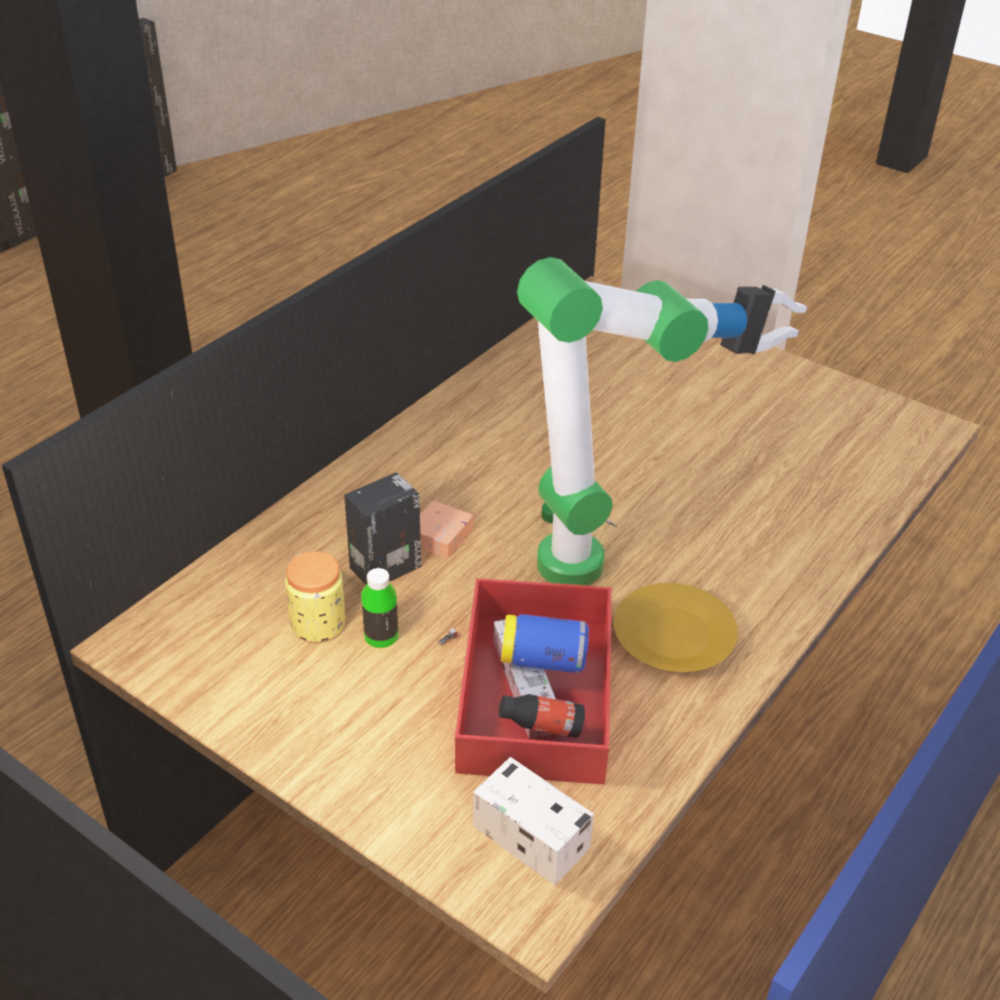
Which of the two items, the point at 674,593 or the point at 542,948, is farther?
the point at 674,593

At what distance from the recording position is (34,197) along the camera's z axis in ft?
8.889

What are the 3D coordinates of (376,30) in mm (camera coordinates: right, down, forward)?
(-441, -1677, 4613)

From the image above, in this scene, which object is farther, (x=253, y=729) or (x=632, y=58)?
(x=632, y=58)

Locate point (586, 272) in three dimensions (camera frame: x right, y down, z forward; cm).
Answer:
(18.1, -47.6, 270.1)

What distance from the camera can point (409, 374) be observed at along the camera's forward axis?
231.2cm

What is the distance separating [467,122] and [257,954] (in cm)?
398.5

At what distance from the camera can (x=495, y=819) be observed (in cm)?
161.0

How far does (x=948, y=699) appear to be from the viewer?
266.7cm

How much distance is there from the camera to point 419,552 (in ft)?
6.581

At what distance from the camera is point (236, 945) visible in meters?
1.257

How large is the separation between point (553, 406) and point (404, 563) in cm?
37.9

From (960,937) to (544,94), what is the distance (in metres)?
3.656

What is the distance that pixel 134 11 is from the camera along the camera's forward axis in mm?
2462

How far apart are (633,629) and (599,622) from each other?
5.2cm

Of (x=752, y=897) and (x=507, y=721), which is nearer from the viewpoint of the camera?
(x=507, y=721)

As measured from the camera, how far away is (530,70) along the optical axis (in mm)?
5096
